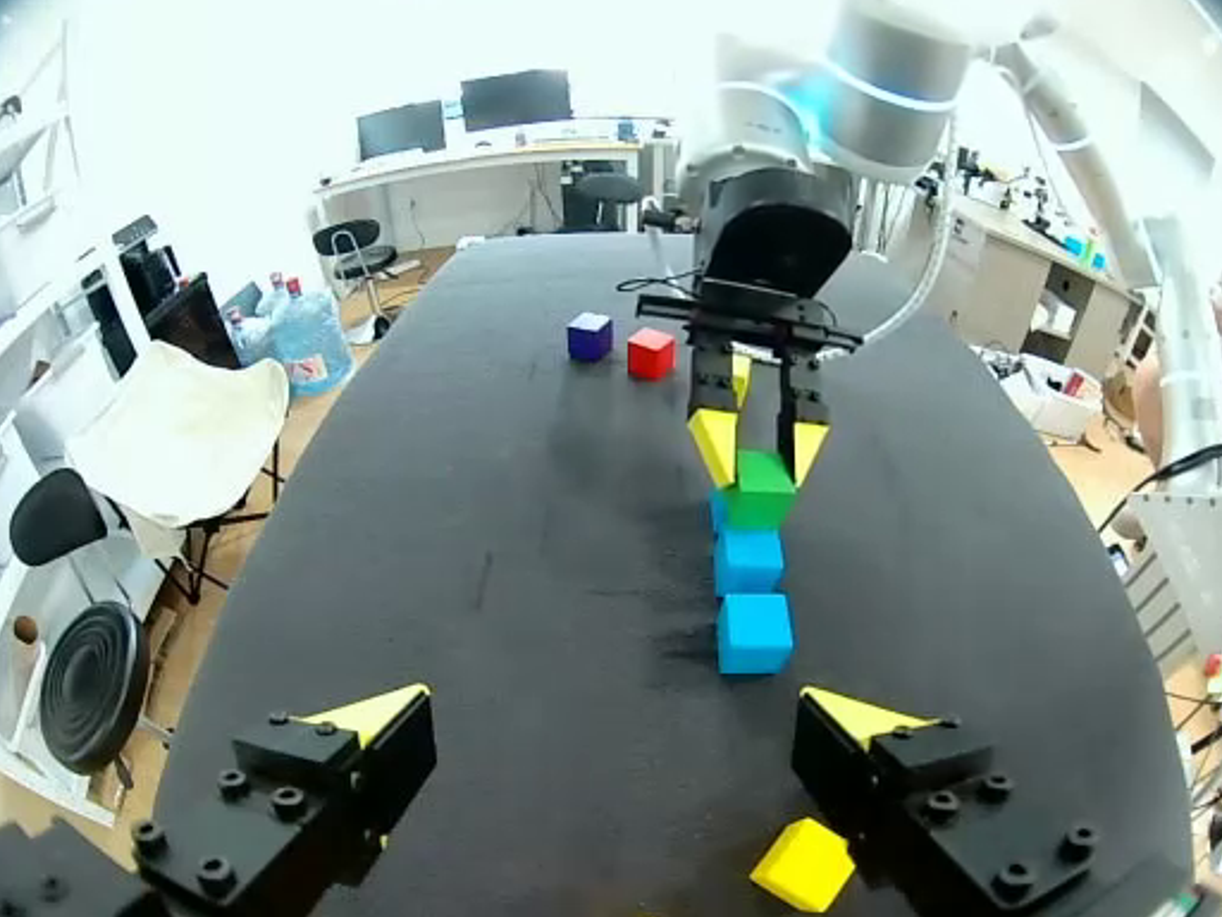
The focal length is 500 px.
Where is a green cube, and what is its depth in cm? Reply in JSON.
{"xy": [762, 495], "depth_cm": 24.2}
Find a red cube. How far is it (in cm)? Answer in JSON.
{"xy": [650, 347], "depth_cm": 39.1}
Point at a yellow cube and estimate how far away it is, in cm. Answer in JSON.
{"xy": [805, 870], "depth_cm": 14.7}
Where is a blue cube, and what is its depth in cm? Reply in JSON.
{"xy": [757, 619], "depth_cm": 22.7}
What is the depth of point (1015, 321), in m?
1.478
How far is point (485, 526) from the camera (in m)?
0.307
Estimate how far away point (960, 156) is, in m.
1.314
